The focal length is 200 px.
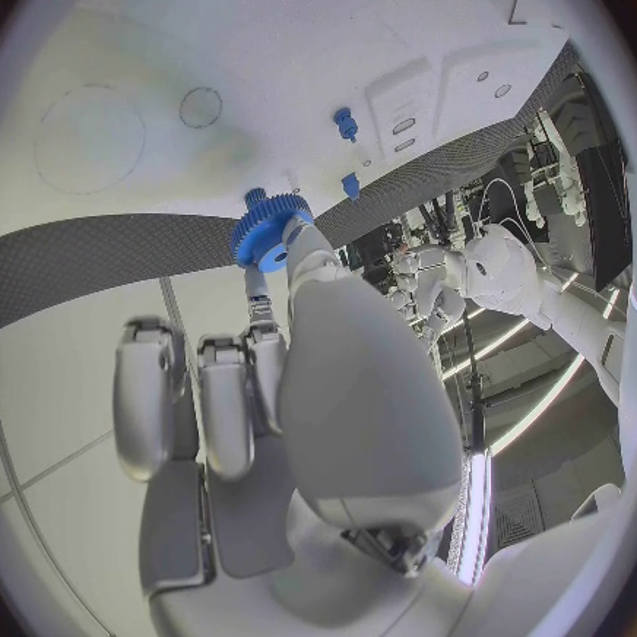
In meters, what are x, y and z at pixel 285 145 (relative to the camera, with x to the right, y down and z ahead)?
(-0.025, -0.109, 0.132)

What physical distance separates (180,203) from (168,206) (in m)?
0.010

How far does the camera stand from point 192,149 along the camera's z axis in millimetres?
91

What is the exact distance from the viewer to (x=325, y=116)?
0.117 m

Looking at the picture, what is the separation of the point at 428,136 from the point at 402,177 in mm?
124

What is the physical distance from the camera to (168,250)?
19.0 cm

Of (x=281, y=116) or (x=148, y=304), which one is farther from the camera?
(x=148, y=304)

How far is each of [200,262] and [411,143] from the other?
12.40 inches

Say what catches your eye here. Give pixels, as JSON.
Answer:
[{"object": "gear", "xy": [268, 234]}]

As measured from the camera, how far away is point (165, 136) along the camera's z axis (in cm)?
7.1

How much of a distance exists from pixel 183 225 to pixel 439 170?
1.427 feet

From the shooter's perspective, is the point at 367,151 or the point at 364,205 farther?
the point at 364,205

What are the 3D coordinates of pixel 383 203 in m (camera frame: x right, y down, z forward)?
(0.148, -0.205, 0.406)

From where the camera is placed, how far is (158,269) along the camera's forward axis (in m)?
0.212

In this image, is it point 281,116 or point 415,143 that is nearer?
point 281,116

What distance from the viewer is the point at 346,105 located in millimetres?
113

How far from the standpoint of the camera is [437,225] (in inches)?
26.66

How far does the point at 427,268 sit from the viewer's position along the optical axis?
250 millimetres
